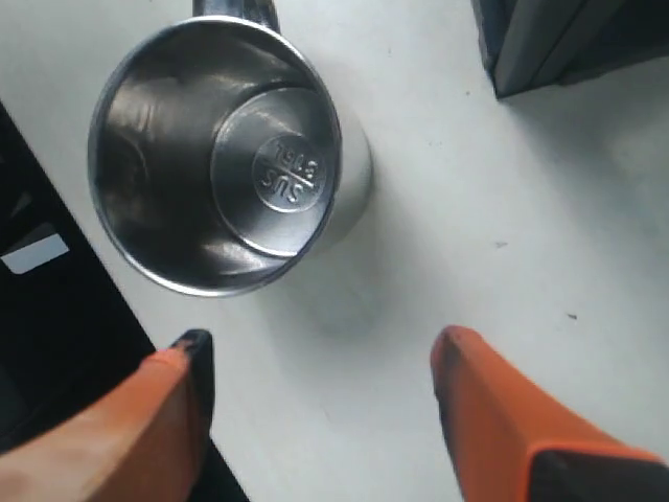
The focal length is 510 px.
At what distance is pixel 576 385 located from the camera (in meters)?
0.201

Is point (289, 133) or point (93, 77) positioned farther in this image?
point (93, 77)

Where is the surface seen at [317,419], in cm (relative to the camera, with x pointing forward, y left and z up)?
(22.5, 0.7, -8.2)

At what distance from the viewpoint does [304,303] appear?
225mm

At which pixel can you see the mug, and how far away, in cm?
(226,157), 21.4 cm

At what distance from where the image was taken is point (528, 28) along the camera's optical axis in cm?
14.2

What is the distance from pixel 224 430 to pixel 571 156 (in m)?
0.188

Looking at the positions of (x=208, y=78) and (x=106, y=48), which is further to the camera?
(x=106, y=48)

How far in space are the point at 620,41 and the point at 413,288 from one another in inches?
4.56

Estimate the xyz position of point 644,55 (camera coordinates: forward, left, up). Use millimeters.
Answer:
(182, -109, 61)

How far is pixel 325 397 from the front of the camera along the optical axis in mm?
224

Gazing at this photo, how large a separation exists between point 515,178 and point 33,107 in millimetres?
225

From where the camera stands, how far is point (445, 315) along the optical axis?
211 mm

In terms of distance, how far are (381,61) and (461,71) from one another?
33 millimetres

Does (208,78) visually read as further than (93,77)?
No

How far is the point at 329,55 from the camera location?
8.55 inches

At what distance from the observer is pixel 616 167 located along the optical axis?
194 mm

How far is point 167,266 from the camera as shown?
6.36 inches
